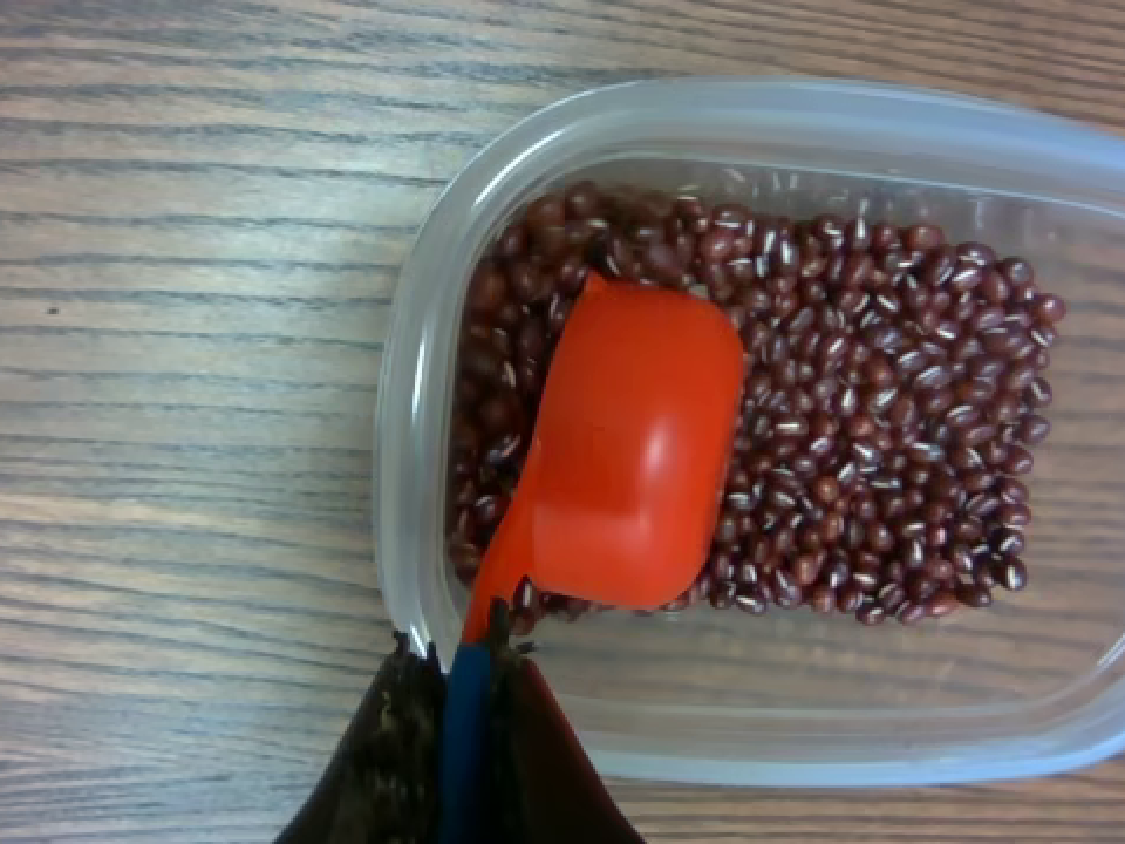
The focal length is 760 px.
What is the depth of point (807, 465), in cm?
18.0
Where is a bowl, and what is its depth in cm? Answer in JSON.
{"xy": [783, 699], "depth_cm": 21.8}
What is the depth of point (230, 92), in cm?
17.3
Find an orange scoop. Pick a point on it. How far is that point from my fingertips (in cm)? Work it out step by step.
Where the fingertips would meet: at (482, 697), depth ~ 9.5 cm
Orange scoop: at (608, 526), depth ~ 13.2 cm
Ahead = object depth - fingertip depth = 13.2 - 9.5 = 3.7 cm
Right of the fingertips ~ 2.2 cm
Down from the fingertips ~ -1.6 cm
Distance = sqrt(ahead**2 + right**2 + down**2) = sqrt(3.7**2 + 2.2**2 + (-1.6)**2) = 4.6 cm
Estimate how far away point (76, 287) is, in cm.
17.7
